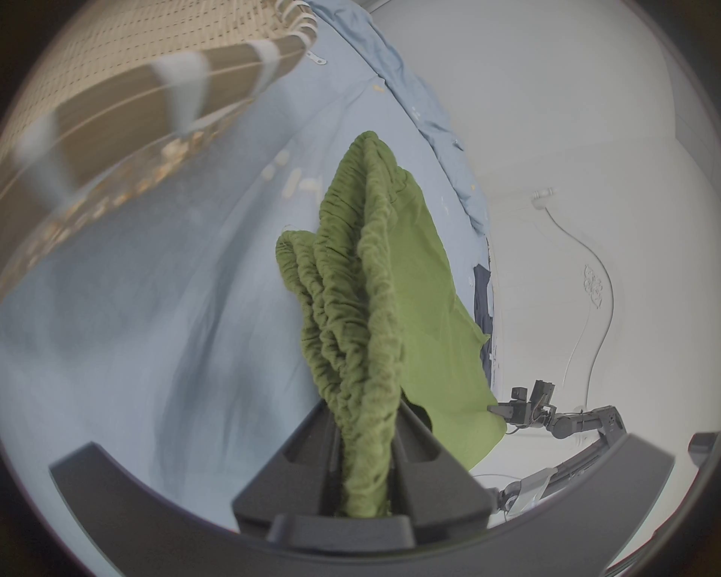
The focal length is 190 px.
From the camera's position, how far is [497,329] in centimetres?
85.6

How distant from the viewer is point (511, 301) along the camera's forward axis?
85.8 cm

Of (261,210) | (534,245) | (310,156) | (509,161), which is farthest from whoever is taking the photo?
(509,161)

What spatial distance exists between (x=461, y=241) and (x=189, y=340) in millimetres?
595

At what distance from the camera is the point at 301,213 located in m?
0.12

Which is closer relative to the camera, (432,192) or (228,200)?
(228,200)

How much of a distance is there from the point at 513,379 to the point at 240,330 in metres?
1.07

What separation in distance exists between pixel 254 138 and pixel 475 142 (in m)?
1.79

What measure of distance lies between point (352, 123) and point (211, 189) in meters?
0.20

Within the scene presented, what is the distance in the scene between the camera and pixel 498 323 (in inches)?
34.07

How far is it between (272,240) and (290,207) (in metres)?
0.03

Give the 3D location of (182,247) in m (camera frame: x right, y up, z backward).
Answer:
(-0.081, 0.019, -0.069)

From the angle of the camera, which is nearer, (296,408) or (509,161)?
(296,408)

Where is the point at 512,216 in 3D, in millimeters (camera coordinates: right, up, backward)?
(980, 469, -1011)

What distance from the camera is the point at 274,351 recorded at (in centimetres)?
9.8

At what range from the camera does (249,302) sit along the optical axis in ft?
0.30

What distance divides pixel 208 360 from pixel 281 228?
0.08 metres

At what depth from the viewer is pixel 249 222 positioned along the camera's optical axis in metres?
0.10

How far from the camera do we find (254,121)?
3.80 inches

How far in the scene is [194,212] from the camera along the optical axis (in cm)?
7.3

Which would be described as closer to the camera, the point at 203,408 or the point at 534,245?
the point at 203,408

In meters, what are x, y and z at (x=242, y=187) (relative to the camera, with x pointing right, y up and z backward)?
(-0.066, 0.057, -0.092)

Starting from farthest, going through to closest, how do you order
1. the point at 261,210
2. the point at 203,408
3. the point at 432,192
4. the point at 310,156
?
the point at 432,192, the point at 310,156, the point at 261,210, the point at 203,408
